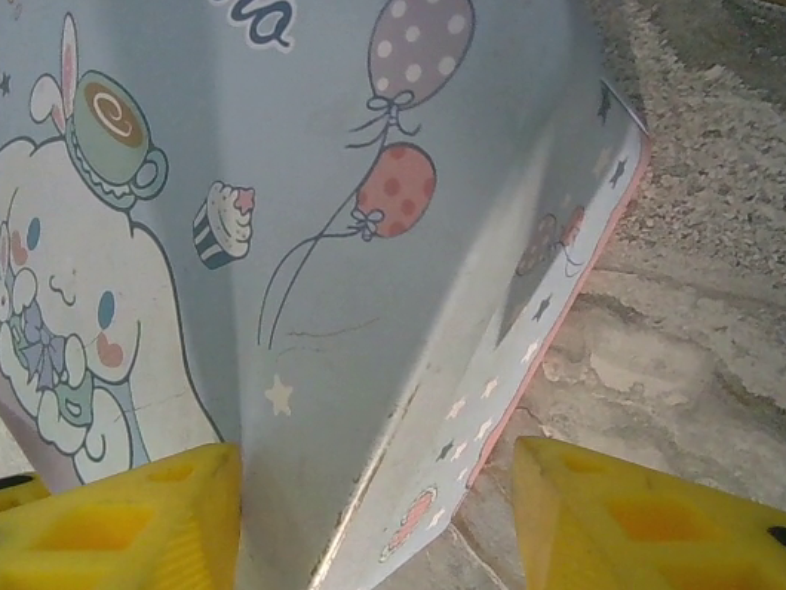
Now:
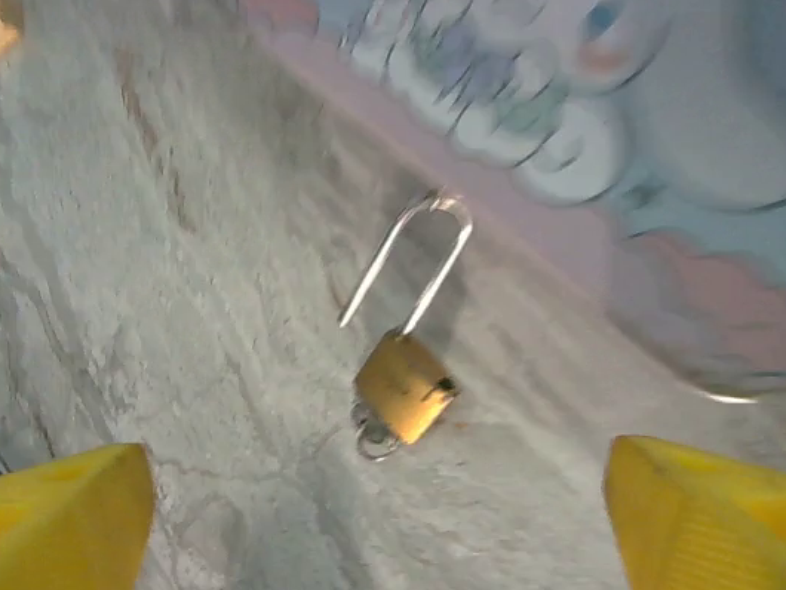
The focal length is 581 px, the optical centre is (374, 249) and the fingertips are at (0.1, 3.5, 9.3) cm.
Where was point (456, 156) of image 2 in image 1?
[43, 442]
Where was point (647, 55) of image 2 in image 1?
[133, 352]
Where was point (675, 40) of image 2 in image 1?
[145, 335]
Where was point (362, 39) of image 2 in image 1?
out of view
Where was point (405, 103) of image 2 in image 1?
[12, 385]
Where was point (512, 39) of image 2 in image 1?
[61, 326]
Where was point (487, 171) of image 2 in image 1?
[61, 459]
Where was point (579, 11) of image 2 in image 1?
[93, 302]
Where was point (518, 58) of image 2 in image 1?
[66, 346]
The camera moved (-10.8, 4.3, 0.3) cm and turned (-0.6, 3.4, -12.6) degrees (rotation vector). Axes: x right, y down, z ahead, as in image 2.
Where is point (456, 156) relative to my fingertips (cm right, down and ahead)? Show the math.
Match in image 1: (43, 442)
Lens distortion: small
With the camera's turn undone = (43, 442) rotated by (0.6, -3.4, 12.6) degrees = (-38, 359)
Disparity in x = -38 − 456 = -494 px
Pixels from centre = -38 − 374 = -412 px
Depth = (focal length × move right − pixels from centre × move ahead) ÷ disparity = (581 × (-10.8) − (-412) × 0.3) ÷ (-494) = (-6274.8 − (-123.6)) ÷ (-494) = -6151.2 ÷ (-494) = 12.5 cm
Right of the camera = (x − centre x) × depth ÷ focal length = (456 − 374) × 12.5 ÷ 581 = 1.8 cm
Down from the camera = (y − centre y) × depth ÷ focal length = (156 − 249) × 12.5 ÷ 581 = -2.0 cm
From the fingertips = (right, down, depth) − fingertips = (1.8, -2.0, 12.5) − (0.1, 3.5, 9.3) = (1.7, -5.5, 3.2) cm
Between the fingers? no
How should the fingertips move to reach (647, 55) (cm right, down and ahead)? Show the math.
Match in image 1: (133, 352)
Lens distortion: small
With the camera's turn undone = (133, 352) rotated by (0.6, -3.4, 12.6) degrees = (75, 288)
Disparity in x = 75 − 647 = -572 px
Pixels from centre = 75 − 374 = -299 px
Depth = (focal length × move right − pixels from centre × move ahead) ÷ disparity = (581 × (-10.8) − (-299) × 0.3) ÷ (-572) = (-6274.8 − (-89.7)) ÷ (-572) = -6185.1 ÷ (-572) = 10.8 cm
Right of the camera = (x − centre x) × depth ÷ focal length = (647 − 374) × 10.8 ÷ 581 = 5.1 cm
Down from the camera = (y − centre y) × depth ÷ focal length = (55 − 249) × 10.8 ÷ 581 = -3.6 cm
From the fingertips = (right, down, depth) − fingertips = (5.1, -3.6, 10.8) − (0.1, 3.5, 9.3) = (5.0, -7.1, 1.5) cm
Between the fingers? no
